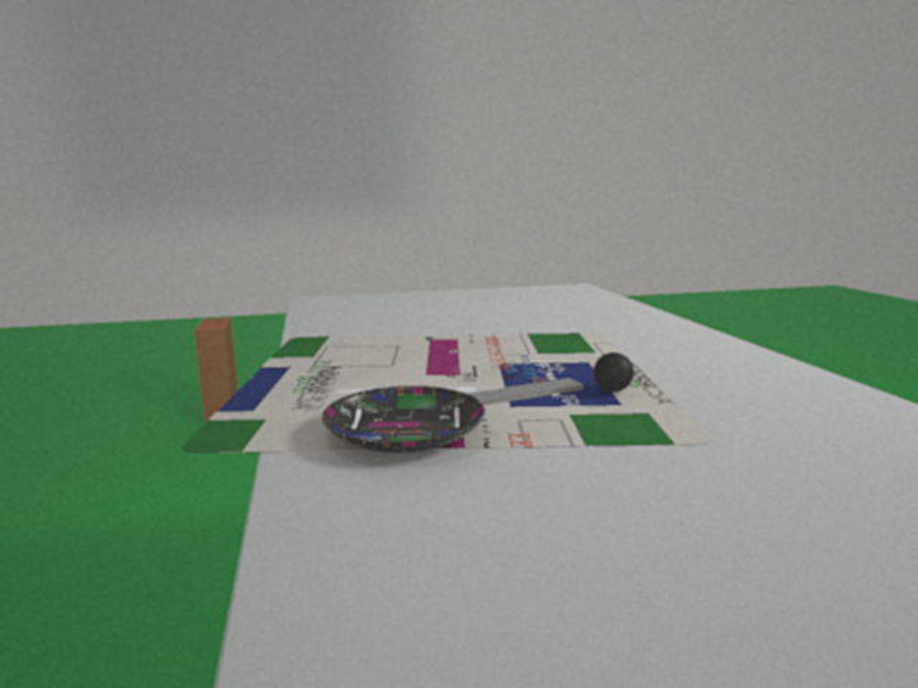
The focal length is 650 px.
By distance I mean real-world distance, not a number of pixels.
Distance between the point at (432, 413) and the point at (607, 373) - 17.5 cm
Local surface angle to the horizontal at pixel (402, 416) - 0 degrees
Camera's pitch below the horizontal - 14 degrees
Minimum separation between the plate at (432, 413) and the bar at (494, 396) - 1.3 cm
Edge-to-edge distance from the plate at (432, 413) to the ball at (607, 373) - 13.5 cm
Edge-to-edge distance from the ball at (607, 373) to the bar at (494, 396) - 1.3 cm
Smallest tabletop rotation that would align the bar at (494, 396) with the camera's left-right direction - 24 degrees
